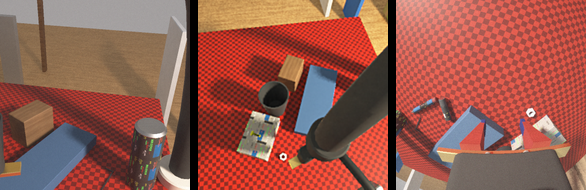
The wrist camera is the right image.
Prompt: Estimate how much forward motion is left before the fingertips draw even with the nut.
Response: about 7.6 centimeters

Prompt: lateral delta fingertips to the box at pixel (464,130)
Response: left 7.3 centimeters

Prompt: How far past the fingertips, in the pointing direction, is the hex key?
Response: about 7.3 centimeters

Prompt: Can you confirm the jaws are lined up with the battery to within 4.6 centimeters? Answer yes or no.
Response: no

